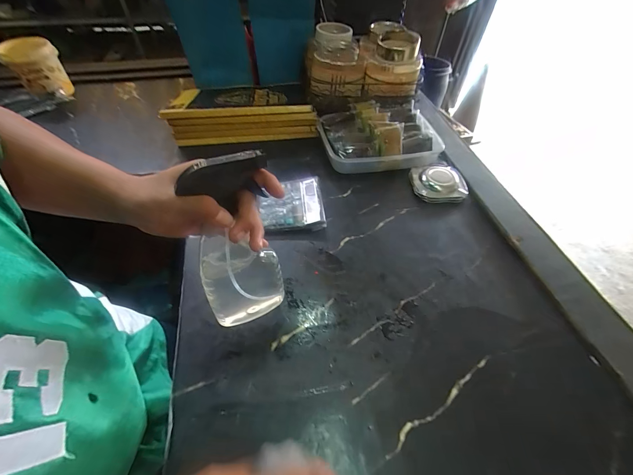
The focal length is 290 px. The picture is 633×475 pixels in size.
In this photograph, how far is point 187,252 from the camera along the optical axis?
0.509 meters

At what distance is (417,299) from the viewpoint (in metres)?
0.468

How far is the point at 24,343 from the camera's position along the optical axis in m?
0.204

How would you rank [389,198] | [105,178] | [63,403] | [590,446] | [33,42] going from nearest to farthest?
[63,403]
[105,178]
[590,446]
[389,198]
[33,42]

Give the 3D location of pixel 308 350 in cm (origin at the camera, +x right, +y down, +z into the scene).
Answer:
(-1.2, 16.3, 41.7)

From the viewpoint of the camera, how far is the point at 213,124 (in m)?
0.692

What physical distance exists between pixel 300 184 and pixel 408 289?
0.302 meters

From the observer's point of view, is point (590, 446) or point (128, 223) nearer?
point (128, 223)

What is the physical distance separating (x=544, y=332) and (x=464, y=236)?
194 mm

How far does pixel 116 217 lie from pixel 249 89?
0.650 metres

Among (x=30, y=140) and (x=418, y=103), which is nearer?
(x=30, y=140)

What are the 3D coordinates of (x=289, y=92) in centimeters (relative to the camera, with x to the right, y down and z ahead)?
(-7.5, -41.1, 81.9)

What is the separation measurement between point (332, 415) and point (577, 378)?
346 mm

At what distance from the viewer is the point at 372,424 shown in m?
0.361

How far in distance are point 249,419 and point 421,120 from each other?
0.725 m

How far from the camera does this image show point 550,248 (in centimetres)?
52.3

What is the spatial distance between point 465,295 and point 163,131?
90.6cm

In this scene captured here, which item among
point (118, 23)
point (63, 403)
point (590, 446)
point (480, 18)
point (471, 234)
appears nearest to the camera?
point (63, 403)

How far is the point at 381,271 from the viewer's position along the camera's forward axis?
49.6 cm

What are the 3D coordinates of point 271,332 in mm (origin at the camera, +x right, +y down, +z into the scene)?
(-68, 141, 430)

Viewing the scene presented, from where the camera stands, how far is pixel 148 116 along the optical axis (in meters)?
0.859

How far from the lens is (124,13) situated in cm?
174.5

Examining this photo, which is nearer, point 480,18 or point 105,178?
point 105,178
